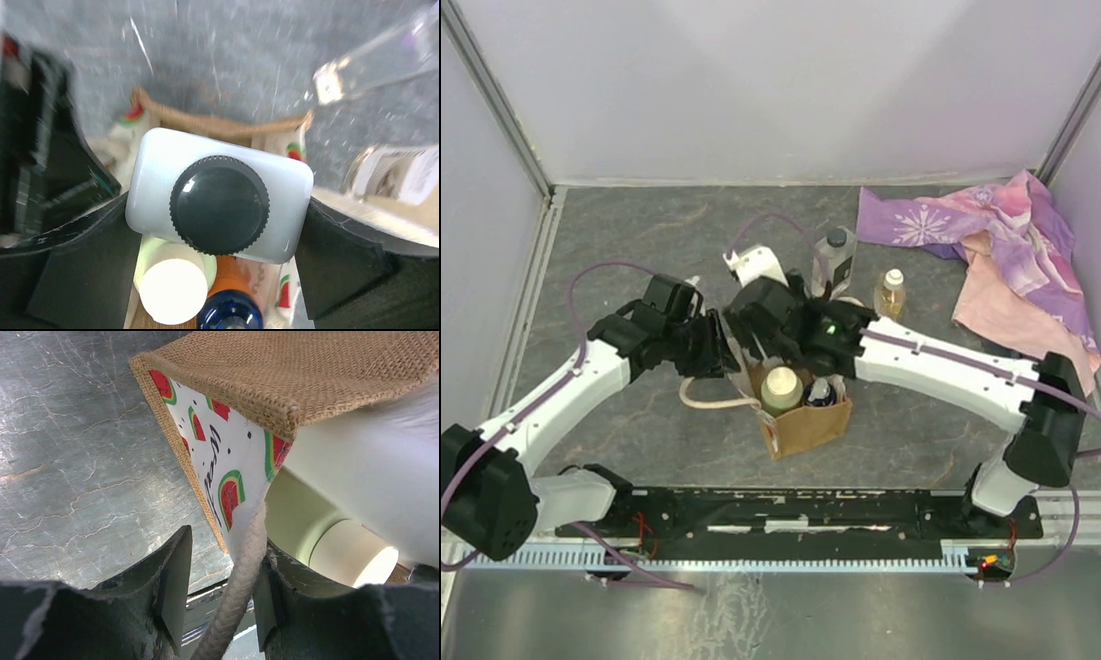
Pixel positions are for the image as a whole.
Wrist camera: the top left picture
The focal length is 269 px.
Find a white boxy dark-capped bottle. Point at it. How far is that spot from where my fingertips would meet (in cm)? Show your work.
Where the fingertips would meet: at (216, 195), depth ≈ 14.9 cm
White boxy dark-capped bottle: at (218, 195), depth ≈ 9.9 cm
Ahead = object depth − fingertip depth = 9.9 − 14.9 = -5.0 cm
Right of the fingertips ≈ 0.1 cm
Down from the fingertips ≈ -0.6 cm
Total distance = √(ahead² + right² + down²) = √((-5.0)² + 0.1² + (-0.6)²) = 5.0 cm
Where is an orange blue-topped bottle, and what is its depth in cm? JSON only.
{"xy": [230, 315], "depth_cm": 20.7}
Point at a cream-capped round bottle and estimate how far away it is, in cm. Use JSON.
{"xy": [175, 291], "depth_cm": 18.4}
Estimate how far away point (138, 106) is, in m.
0.187
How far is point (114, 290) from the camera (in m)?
0.102
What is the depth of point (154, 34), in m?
0.328
